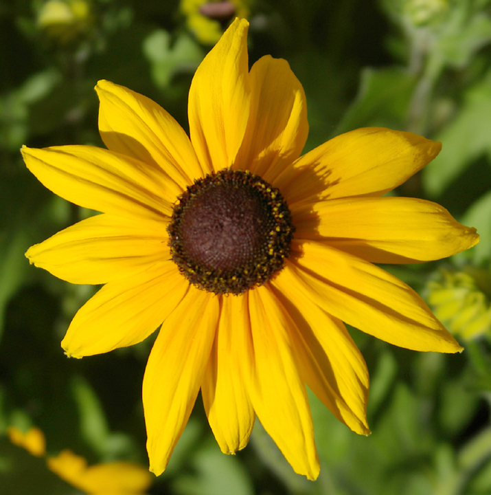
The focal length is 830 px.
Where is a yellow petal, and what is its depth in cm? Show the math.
Position in the image: (280, 384)
Endpoints: (257, 288), (301, 474)
Size in pixels = √((301 − 257)² + (474 − 288)²) = 191 px
Actual size ≈ 3.1 cm
Distance from the camera = focal length × actual size / size in pixels = 830 × 3.1 / 191 = 13.5 cm
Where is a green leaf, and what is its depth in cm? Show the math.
Position in the image: (90, 415)
Endpoints: (78, 376), (103, 454)
Size in pixels = √((103 − 78)² + (454 − 376)²) = 82 px
Actual size ≈ 2.1 cm
Distance from the camera = focal length × actual size / size in pixels = 830 × 2.1 / 82 = 21.3 cm
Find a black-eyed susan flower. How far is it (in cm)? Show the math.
Position in the image: (242, 253)
Endpoints: (23, 150), (459, 349)
Size in pixels = √((459 − 23)² + (349 − 150)²) = 479 px
Actual size ≈ 8.0 cm
Distance from the camera = focal length × actual size / size in pixels = 830 × 8.0 / 479 = 13.9 cm
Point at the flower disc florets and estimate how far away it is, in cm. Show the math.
Position in the image: (231, 232)
Endpoints: (181, 272), (279, 191)
Size in pixels = √((279 − 181)² + (272 − 191)²) = 127 px
Actual size ≈ 2.1 cm
Distance from the camera = focal length × actual size / size in pixels = 830 × 2.1 / 127 = 13.7 cm
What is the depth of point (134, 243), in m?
0.143
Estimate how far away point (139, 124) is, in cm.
14.0
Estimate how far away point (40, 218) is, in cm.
20.3
